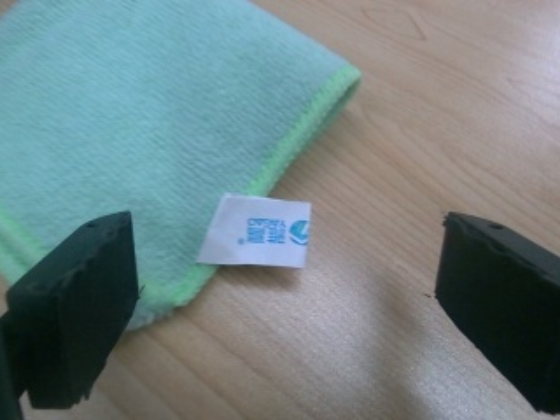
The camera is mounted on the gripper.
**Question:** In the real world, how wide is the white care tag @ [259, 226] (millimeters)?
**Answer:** About 19 millimeters

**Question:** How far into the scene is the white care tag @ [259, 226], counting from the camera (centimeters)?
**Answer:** About 11.1 centimeters

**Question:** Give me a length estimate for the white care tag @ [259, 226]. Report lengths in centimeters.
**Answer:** About 2.9 centimeters

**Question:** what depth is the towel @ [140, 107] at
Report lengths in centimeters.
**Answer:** About 13.1 centimeters

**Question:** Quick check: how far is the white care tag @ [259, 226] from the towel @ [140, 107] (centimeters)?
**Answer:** About 6.0 centimeters

